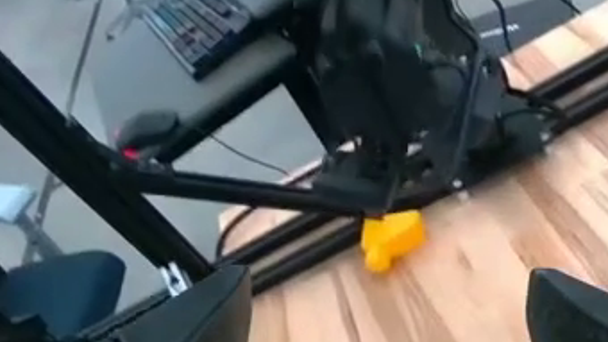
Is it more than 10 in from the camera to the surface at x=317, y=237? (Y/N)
Y
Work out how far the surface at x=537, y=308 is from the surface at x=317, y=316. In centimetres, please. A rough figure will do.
About 55 cm, straight-line.
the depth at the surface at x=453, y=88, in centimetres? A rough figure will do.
About 39 cm.
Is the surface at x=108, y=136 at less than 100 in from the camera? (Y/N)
Y
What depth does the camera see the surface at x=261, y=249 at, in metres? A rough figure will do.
Somewhere near 0.73 m.
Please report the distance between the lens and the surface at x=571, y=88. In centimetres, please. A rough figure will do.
About 67 cm from the camera.
